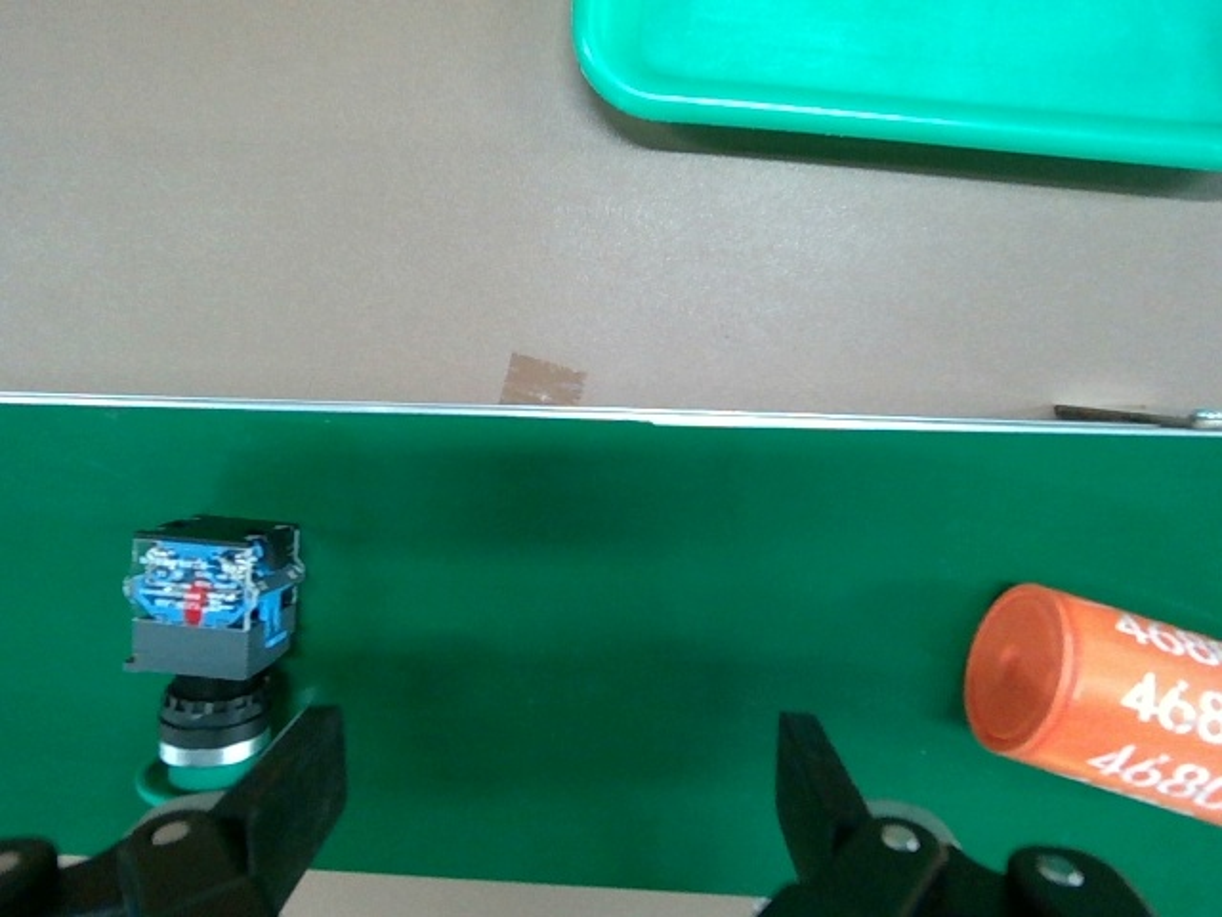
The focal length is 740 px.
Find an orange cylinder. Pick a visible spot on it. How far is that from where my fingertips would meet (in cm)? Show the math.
Where the fingertips would meet: at (567, 730), depth ≈ 16.4 cm
Orange cylinder: at (1100, 696), depth ≈ 17.5 cm
Ahead = object depth - fingertip depth = 17.5 - 16.4 = 1.1 cm
Right of the fingertips ≈ 12.7 cm
Down from the fingertips ≈ -0.4 cm
Distance = sqrt(ahead^2 + right^2 + down^2) = sqrt(1.1^2 + 12.7^2 + (-0.4)^2) = 12.8 cm
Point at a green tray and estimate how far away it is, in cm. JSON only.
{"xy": [1054, 77], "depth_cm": 25.2}
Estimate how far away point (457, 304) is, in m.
0.28
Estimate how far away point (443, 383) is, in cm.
28.2
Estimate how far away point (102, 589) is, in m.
0.23
